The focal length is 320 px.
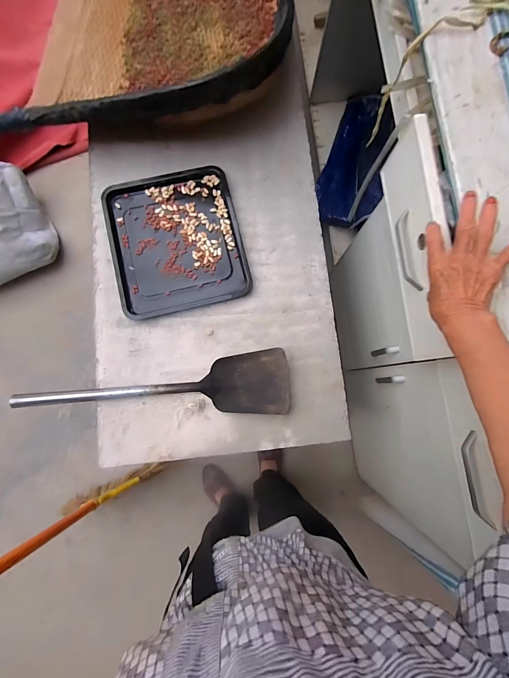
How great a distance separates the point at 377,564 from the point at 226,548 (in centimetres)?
73.0

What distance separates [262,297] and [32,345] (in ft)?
4.117

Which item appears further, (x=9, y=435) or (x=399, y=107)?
(x=9, y=435)

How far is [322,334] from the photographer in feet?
2.158

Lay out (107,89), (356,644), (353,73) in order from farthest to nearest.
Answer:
(353,73), (107,89), (356,644)

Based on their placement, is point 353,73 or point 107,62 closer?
point 107,62

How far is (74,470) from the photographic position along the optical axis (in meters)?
1.218

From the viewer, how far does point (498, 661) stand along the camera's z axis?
0.178 metres

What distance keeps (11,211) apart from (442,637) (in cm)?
152.3

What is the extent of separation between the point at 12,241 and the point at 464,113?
4.473 feet

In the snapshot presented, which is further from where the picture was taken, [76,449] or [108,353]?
[76,449]

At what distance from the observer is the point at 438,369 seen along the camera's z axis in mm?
562

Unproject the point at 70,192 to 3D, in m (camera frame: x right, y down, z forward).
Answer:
(-0.775, -0.618, 1.356)

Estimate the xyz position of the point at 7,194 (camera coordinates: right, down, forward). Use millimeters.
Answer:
(-890, -521, 1163)

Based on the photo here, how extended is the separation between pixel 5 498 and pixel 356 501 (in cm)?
125.5

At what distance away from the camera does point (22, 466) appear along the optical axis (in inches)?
47.43

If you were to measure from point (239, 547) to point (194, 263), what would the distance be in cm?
50.5

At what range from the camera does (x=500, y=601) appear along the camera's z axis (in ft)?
0.657

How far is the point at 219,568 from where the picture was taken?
407 mm

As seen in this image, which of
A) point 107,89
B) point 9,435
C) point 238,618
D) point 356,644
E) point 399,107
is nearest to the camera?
point 356,644

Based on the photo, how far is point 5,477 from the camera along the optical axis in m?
1.192

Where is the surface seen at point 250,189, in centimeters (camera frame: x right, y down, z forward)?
(-0.9, -32.8, 70.5)

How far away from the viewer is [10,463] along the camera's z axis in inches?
47.27
